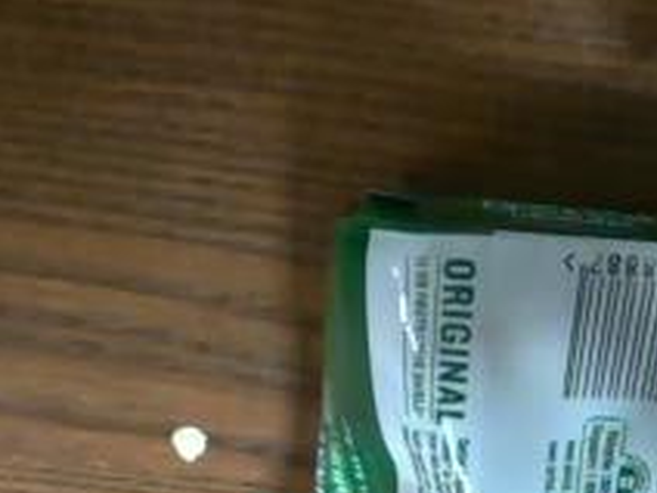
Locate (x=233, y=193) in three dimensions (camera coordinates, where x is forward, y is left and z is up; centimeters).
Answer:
(13.6, 1.3, 0.7)

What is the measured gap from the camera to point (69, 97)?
134mm

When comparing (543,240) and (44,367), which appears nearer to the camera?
(543,240)

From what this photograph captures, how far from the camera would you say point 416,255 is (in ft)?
0.355

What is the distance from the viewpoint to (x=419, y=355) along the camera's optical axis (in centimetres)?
10.9

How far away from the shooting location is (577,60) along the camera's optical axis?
0.435 ft

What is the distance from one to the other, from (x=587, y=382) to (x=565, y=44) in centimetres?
4.7

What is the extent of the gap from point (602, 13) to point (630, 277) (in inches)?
1.60

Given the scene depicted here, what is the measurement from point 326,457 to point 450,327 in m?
0.030

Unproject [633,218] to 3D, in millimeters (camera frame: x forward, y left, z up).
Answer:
(127, -38, 3)

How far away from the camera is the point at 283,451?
14.2 cm

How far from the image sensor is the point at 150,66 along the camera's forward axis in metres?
0.134

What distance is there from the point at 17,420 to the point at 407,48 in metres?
0.075

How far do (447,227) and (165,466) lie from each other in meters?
0.060

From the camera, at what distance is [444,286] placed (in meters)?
0.108

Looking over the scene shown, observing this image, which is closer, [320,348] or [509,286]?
[509,286]

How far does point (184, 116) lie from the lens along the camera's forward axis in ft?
0.441

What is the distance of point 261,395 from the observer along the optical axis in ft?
0.460

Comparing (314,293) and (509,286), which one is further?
(314,293)

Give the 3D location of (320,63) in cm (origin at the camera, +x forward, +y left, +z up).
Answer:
(13.3, 0.1, 2.3)

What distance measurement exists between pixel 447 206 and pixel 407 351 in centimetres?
2.1
